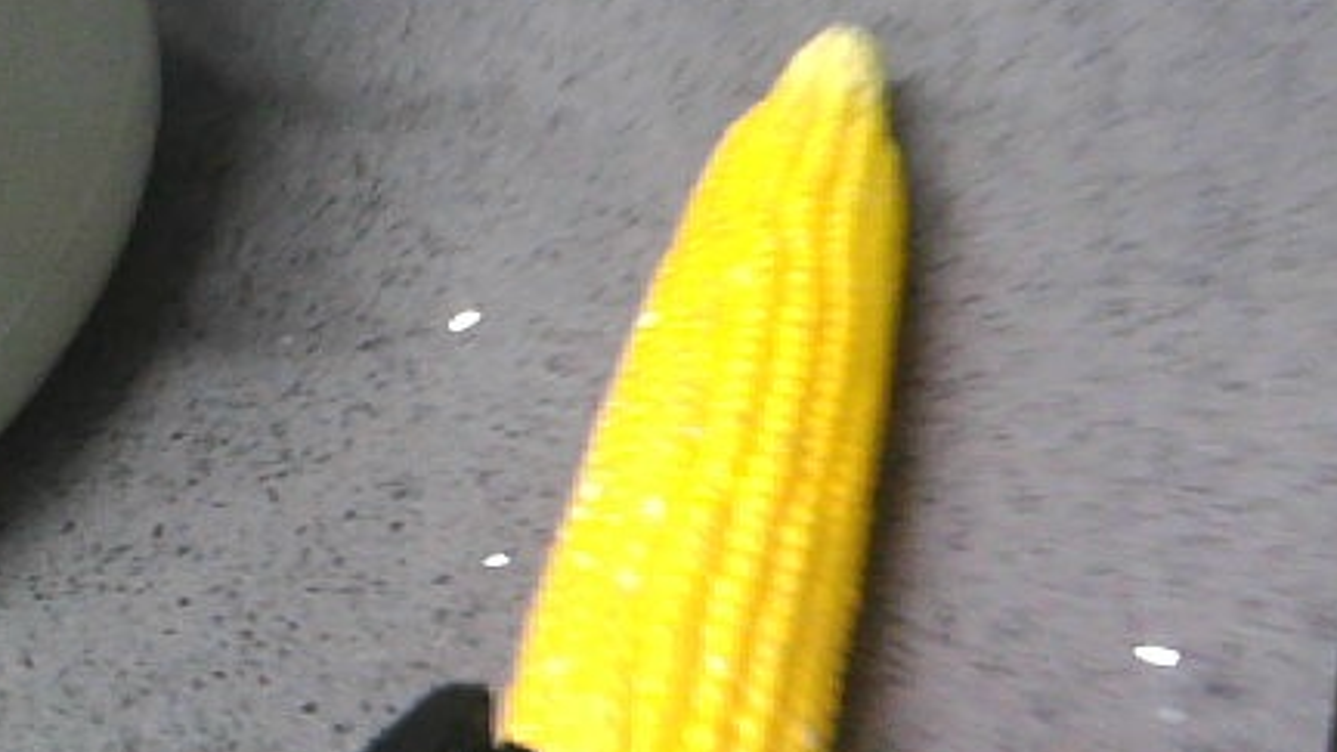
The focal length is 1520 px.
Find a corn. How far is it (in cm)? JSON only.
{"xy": [697, 601], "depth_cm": 23.9}
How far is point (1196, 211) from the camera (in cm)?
32.5
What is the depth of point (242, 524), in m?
0.311
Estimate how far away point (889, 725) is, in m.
0.273
